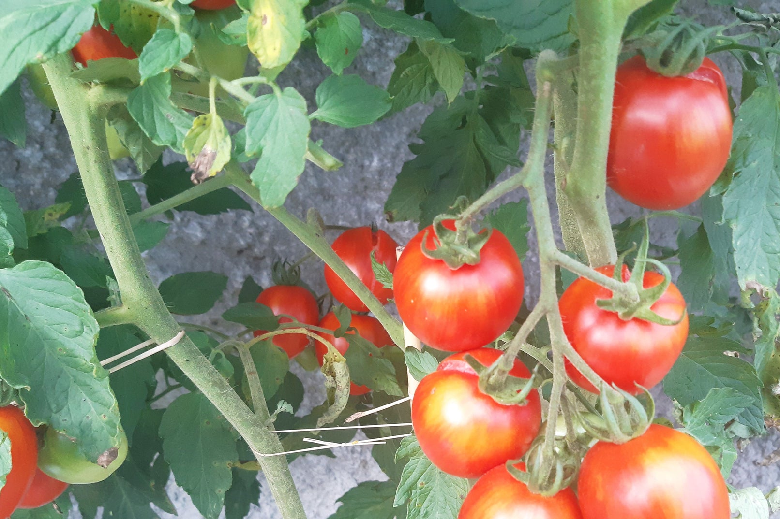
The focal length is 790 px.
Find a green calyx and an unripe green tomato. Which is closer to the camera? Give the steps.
Green calyx: at (455, 244), depth ≈ 27.3 cm
Unripe green tomato: at (74, 462), depth ≈ 35.4 cm
Depths: 27.3 < 35.4
Closer: green calyx
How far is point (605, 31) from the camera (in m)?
0.230
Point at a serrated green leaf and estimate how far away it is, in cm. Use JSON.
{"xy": [44, 349], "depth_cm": 30.4}
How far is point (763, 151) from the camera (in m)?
0.311
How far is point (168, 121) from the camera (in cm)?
28.3
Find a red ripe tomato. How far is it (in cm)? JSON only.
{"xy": [656, 509], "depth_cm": 25.1}
